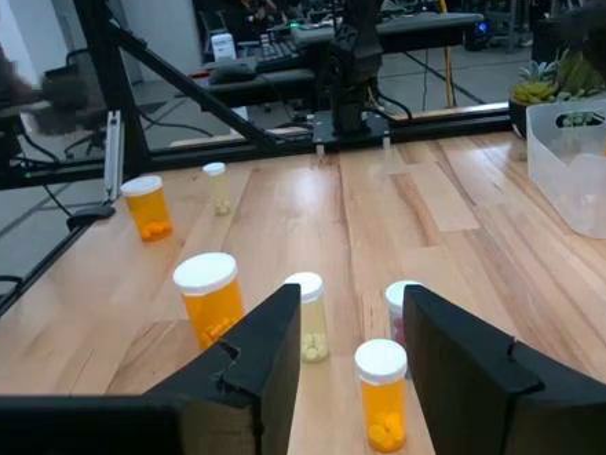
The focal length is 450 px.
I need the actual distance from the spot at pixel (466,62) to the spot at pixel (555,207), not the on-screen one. about 4464 mm
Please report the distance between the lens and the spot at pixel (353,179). about 598 mm
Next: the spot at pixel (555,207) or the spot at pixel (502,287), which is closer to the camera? the spot at pixel (502,287)
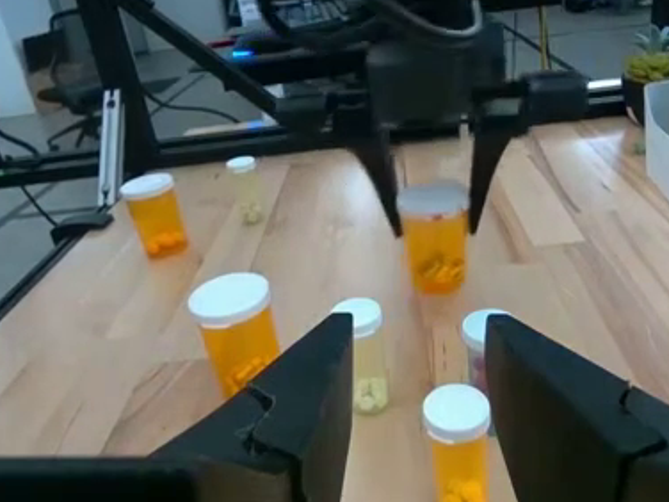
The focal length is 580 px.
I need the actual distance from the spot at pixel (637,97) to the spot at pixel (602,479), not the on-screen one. about 649 mm
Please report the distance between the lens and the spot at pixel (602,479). about 63 mm
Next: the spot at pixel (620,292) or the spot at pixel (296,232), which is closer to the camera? the spot at pixel (620,292)
